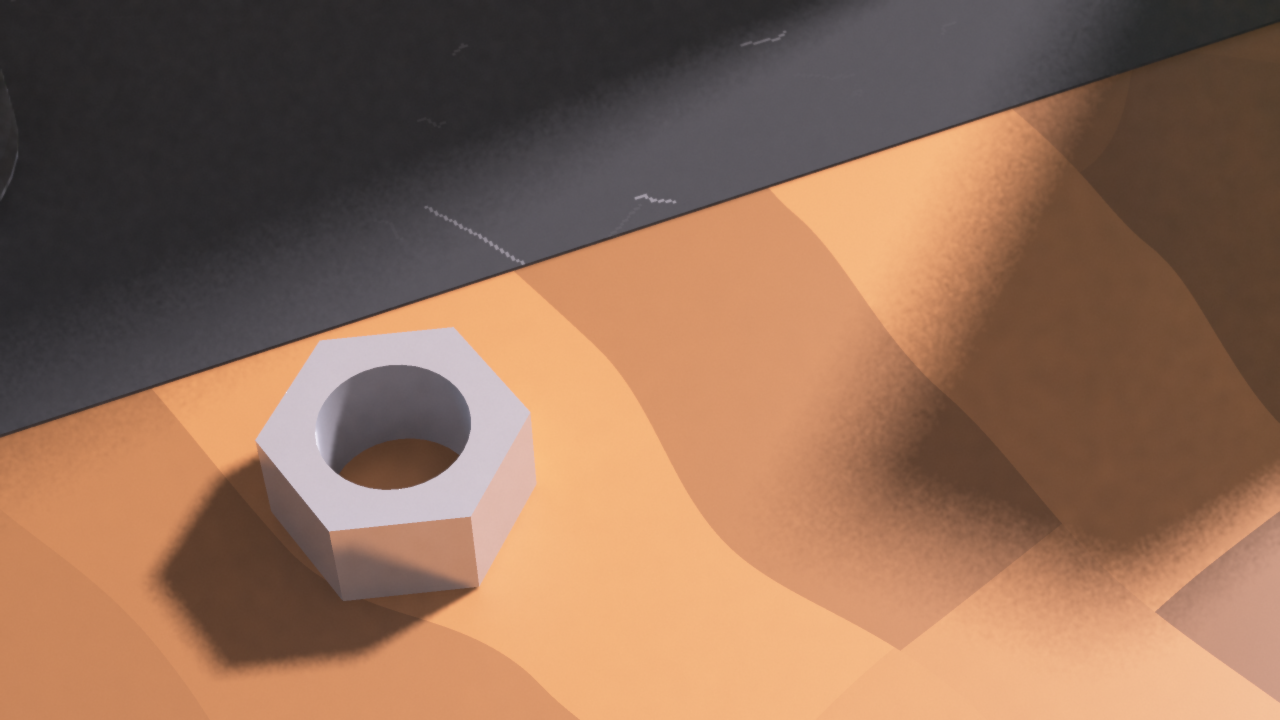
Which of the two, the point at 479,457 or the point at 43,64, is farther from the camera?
the point at 43,64

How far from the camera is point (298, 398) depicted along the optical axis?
349 millimetres

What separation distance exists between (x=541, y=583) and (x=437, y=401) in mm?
29

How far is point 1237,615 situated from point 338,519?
120 mm

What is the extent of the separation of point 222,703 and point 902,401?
10.5 cm

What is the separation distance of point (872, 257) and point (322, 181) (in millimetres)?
85

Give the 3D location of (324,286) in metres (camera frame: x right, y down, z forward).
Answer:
(-0.047, -0.011, 0.382)

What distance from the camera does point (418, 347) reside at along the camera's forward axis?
35.4cm

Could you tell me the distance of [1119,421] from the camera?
0.365 metres

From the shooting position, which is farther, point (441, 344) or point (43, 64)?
point (43, 64)

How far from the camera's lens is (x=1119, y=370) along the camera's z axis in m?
0.371

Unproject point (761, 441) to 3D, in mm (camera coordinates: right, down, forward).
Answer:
(17, 12, 364)

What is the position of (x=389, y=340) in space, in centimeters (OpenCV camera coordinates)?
(-3.5, -0.3, 35.5)

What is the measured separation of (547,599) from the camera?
1.143 feet

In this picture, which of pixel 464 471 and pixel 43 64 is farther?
pixel 43 64

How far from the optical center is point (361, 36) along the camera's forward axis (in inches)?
16.32

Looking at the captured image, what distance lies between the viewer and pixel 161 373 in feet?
1.223

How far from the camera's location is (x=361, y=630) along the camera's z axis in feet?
1.135

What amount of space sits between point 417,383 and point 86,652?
2.25 inches

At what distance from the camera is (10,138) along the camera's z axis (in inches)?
15.34

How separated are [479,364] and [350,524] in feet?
0.101
